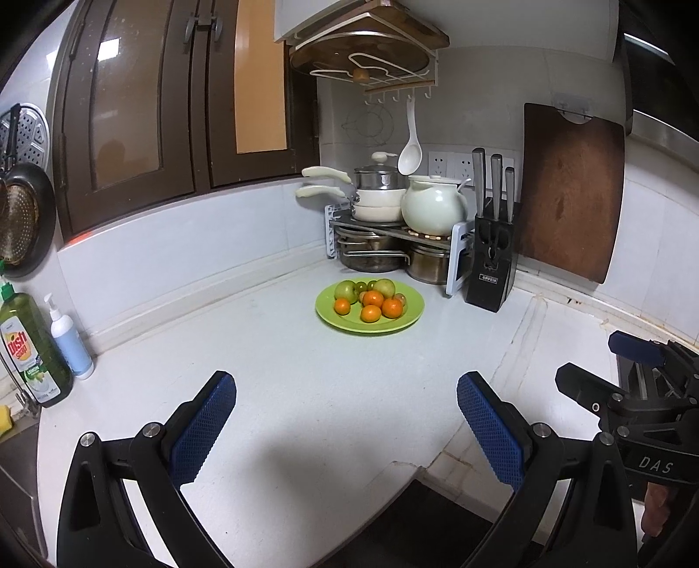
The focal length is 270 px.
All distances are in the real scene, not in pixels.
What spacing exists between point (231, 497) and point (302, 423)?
135mm

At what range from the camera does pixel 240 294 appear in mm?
636

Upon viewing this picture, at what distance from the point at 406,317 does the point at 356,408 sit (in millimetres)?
221

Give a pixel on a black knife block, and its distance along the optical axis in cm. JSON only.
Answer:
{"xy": [492, 267], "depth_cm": 50.4}

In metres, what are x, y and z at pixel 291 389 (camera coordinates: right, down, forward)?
(-0.080, 0.135, 0.366)

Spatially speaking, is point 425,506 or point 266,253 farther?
point 266,253

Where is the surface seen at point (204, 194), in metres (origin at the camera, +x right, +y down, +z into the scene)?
(-0.354, -0.253, 0.566)

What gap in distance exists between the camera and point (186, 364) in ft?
1.34

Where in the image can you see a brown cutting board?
(568,192)

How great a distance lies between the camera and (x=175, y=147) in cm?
47.4

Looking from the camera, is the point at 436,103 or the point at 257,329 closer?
the point at 257,329

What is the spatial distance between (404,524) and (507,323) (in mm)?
432

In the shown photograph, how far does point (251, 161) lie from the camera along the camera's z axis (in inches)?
24.84

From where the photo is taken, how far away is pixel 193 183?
0.55 metres

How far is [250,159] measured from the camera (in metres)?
0.63

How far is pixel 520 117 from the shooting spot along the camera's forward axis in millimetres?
443

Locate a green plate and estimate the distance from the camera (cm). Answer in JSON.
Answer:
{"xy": [409, 321], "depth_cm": 48.0}

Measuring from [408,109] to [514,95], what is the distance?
289mm

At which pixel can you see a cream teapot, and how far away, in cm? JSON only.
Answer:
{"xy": [433, 210], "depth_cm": 53.1}

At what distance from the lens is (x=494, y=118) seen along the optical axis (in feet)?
1.62

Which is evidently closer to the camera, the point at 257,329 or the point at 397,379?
the point at 397,379
